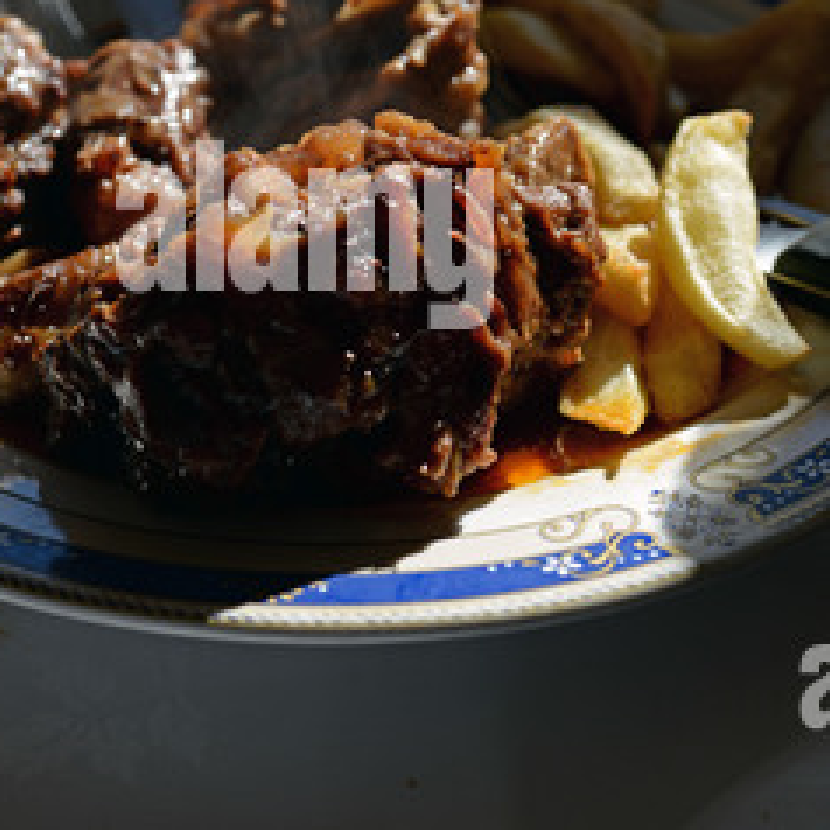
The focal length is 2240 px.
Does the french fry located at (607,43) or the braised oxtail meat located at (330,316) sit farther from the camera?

That's the french fry.

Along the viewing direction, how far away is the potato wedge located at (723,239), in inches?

Approximately 18.2 inches.

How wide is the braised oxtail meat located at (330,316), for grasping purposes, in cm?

Roughly 6.6 centimeters.

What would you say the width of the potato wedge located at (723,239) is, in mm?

The potato wedge located at (723,239): about 20 millimeters.

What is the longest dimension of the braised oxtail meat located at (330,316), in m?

Approximately 0.107 meters.

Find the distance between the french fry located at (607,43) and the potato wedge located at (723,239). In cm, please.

8.0 centimeters

